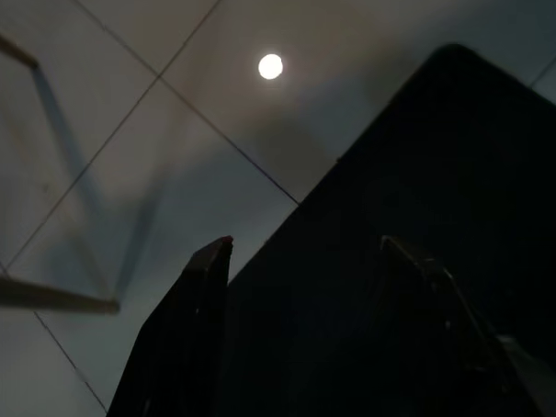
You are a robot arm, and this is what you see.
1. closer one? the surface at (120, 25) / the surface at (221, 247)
surface at (221, 247)
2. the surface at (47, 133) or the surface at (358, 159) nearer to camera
surface at (358, 159)
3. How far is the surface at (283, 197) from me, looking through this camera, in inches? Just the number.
24.5
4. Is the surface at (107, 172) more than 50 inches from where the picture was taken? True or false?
False
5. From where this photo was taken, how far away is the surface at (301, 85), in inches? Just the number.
24.8
